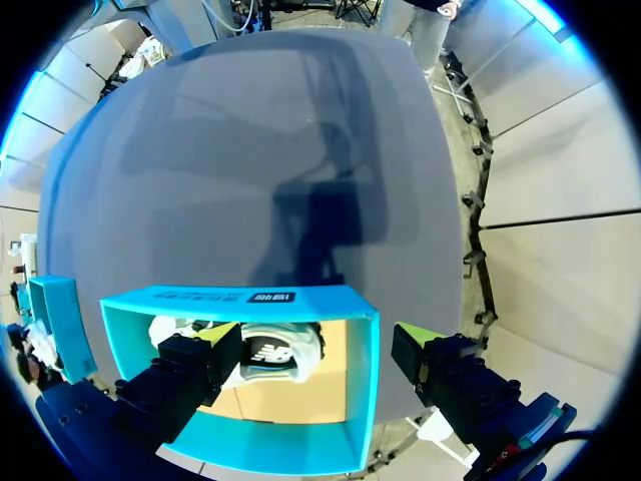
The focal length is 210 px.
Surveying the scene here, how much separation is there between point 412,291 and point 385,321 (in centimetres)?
7.0

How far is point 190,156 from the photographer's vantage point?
1.045ft

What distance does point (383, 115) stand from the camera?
33.9cm

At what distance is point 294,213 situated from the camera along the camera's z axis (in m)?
0.328

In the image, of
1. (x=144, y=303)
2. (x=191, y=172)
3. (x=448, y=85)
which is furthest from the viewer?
(x=448, y=85)

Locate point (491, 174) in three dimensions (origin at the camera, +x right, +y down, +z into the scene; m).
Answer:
(1.200, -0.492, 1.050)

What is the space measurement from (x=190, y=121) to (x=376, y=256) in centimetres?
44.4

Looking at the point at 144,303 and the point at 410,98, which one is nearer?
the point at 144,303

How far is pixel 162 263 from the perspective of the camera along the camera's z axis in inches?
12.31

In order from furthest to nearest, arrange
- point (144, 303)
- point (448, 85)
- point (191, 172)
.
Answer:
point (448, 85), point (191, 172), point (144, 303)

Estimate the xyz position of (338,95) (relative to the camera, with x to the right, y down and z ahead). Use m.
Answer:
(0.037, -0.289, 0.335)

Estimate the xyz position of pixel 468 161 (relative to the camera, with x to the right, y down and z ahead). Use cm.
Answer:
(108.8, -60.9, 117.4)

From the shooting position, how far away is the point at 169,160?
316 mm

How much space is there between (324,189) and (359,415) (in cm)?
35.0

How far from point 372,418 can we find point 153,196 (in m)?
0.507

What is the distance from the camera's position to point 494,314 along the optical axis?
1.109m

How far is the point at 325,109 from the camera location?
33.3 cm

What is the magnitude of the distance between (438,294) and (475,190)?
51.43 inches

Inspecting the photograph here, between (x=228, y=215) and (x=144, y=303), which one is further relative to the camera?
(x=228, y=215)

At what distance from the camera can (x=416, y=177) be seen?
34.0cm

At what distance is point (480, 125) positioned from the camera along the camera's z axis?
1.193 meters

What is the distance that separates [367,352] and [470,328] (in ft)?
4.876
